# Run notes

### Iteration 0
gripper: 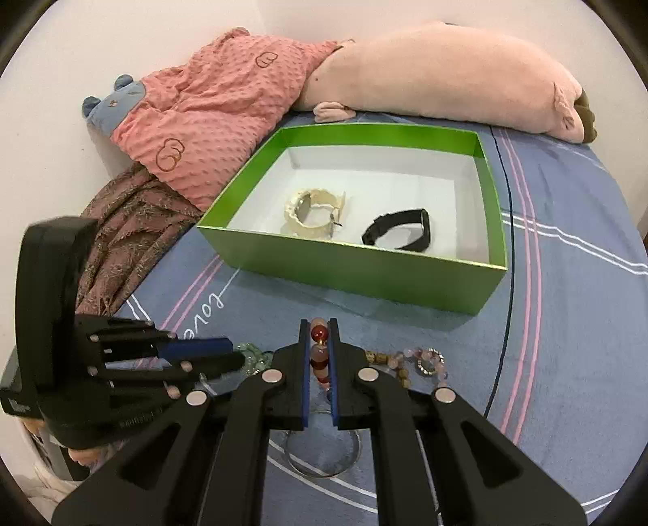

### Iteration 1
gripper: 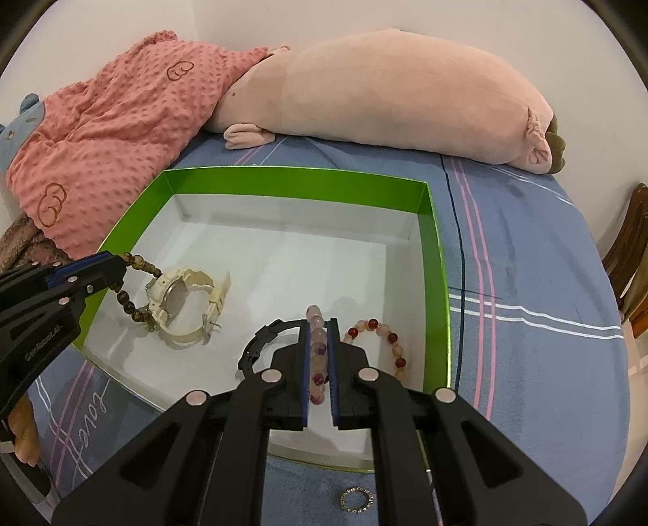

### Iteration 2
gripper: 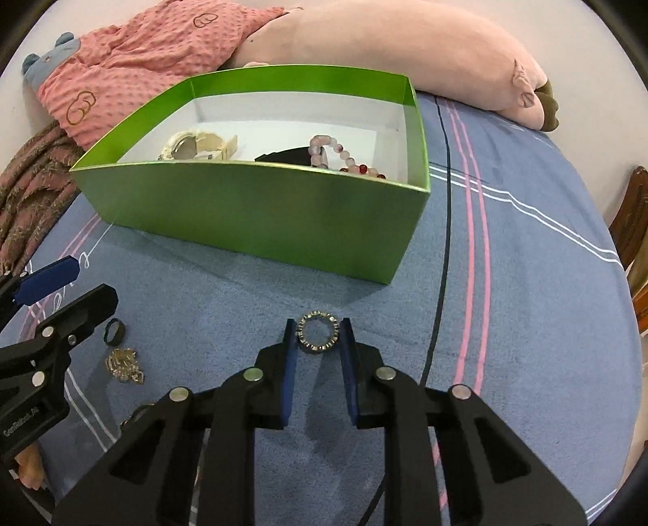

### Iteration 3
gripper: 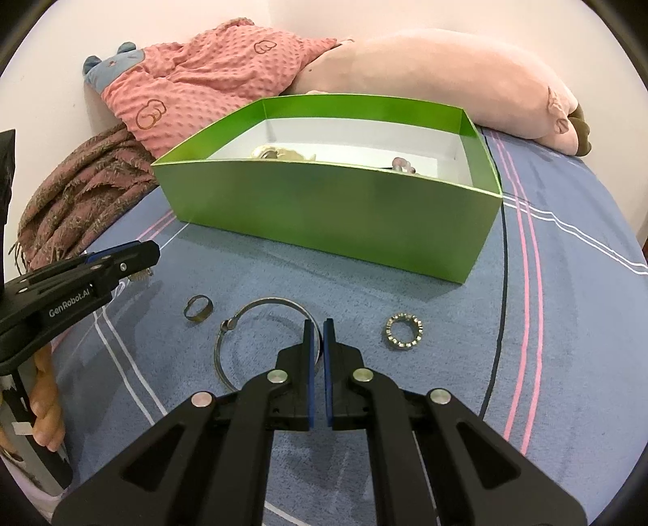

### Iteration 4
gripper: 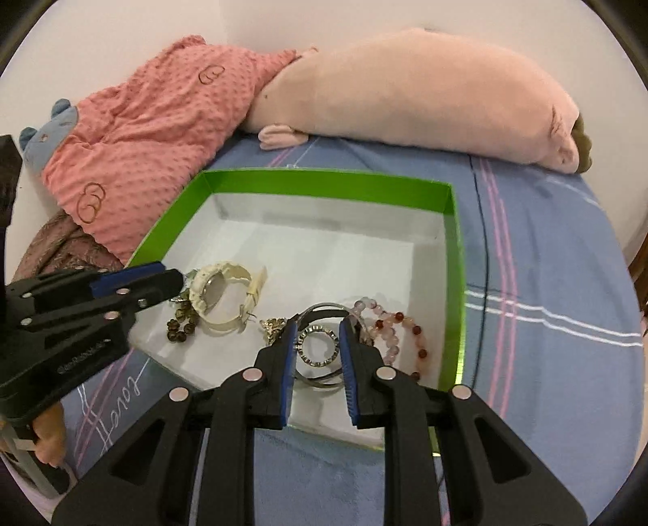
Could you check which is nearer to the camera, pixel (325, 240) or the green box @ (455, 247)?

the green box @ (455, 247)

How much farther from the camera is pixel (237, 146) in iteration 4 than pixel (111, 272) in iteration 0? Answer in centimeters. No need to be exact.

16 cm

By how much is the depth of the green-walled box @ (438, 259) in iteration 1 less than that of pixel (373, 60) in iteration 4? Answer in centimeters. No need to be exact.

14 cm

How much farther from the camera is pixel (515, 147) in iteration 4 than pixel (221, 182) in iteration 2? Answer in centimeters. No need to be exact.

16 cm

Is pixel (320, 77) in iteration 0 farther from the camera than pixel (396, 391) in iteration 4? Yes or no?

yes

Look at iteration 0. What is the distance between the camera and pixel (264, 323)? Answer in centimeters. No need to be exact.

roughly 23 cm

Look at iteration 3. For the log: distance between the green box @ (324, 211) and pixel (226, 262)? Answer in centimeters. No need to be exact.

roughly 9 cm

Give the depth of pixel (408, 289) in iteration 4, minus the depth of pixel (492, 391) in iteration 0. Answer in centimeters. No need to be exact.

7 cm

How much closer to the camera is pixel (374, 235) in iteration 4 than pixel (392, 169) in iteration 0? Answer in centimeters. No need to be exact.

6 cm

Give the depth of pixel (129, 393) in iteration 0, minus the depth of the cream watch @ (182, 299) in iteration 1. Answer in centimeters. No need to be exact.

-12 cm

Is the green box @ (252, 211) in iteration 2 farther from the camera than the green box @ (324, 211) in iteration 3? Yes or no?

no

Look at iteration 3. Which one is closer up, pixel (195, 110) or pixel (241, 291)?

pixel (241, 291)

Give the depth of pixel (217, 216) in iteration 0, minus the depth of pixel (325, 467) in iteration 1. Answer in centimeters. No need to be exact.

17 cm

